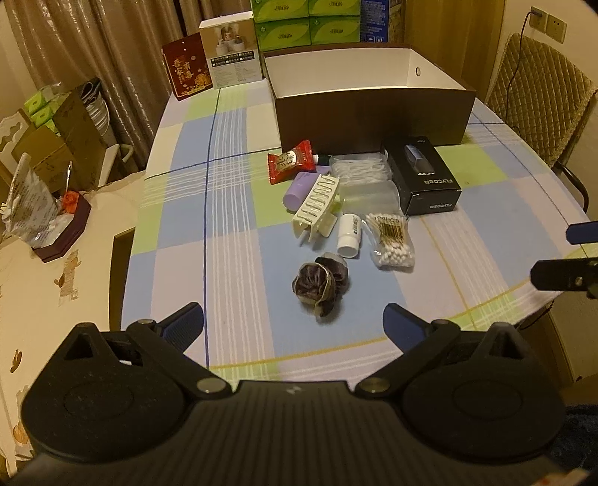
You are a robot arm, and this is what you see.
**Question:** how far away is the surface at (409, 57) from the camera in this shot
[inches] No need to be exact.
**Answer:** Approx. 21 in

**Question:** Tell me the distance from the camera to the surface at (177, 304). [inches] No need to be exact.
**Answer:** Approx. 12 in

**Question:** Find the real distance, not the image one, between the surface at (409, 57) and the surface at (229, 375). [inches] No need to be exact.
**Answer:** Approx. 28 in

